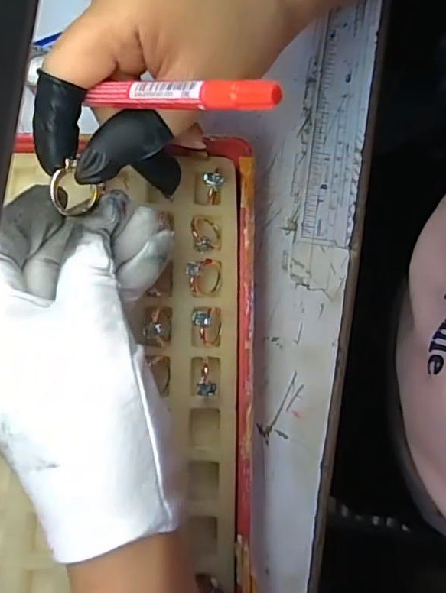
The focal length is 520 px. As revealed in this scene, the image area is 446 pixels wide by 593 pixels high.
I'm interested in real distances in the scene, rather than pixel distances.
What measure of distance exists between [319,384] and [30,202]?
17.7cm

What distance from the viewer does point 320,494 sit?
286mm

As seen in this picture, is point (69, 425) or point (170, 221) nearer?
point (69, 425)

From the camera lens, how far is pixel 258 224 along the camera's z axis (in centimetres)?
29.5

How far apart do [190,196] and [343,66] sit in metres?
0.127

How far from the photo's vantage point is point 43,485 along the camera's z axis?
0.168m

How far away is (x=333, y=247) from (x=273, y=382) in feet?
0.268

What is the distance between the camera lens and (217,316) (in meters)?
0.271

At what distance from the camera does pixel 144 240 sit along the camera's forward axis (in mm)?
224

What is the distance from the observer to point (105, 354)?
179 mm

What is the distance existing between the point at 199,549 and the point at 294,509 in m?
0.054

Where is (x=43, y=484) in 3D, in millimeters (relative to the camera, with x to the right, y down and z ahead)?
(-56, 58, 168)

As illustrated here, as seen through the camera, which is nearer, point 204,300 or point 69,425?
point 69,425

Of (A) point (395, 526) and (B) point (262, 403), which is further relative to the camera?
(A) point (395, 526)

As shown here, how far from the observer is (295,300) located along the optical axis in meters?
0.293

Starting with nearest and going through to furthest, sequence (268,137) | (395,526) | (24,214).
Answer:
(24,214)
(268,137)
(395,526)

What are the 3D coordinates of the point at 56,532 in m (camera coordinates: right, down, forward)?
(-0.051, 0.071, 0.167)

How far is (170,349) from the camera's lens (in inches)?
10.59

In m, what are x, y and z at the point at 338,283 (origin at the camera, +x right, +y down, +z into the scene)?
(0.064, -0.008, 0.293)

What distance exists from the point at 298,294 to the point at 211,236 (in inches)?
2.34

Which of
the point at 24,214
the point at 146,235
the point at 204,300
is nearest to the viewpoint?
the point at 24,214

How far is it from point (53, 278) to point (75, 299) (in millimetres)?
25

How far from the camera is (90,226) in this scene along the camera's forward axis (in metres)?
0.204
